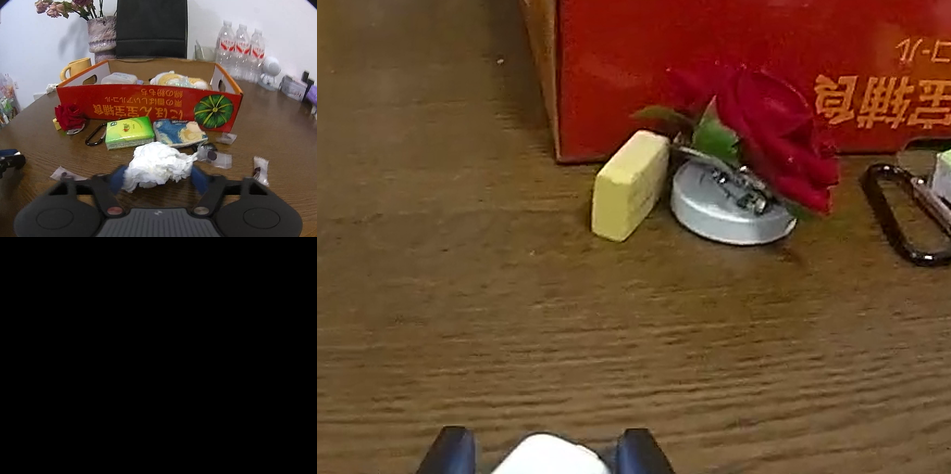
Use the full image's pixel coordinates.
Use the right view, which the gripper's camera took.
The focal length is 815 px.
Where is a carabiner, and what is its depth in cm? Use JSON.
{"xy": [917, 216], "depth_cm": 25.6}
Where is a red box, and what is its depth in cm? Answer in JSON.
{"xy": [879, 69], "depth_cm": 26.2}
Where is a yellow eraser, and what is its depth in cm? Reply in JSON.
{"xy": [631, 185], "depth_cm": 23.3}
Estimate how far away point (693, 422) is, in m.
0.186
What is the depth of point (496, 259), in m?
0.236
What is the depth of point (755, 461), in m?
0.176
